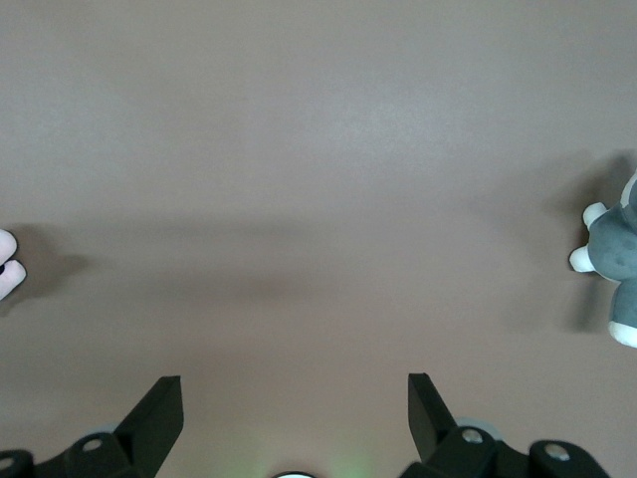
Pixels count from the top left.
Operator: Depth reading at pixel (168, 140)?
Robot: 58.4cm.
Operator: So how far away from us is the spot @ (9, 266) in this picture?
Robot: 59.7cm.
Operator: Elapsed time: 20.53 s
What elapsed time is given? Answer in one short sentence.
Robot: The elapsed time is 20.53 s.
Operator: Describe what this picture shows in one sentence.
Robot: A black two-fingered gripper is seen over a plain greyish-beige surface, with a blue-grey and white plush toy partly in view on the right and part of a pale pinkish-white object at the left edge.
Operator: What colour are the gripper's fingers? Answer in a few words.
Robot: Black.
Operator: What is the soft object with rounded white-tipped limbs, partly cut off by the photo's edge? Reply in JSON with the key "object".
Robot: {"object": "plush toy"}
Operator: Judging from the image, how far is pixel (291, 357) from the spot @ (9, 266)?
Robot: 46.7cm.
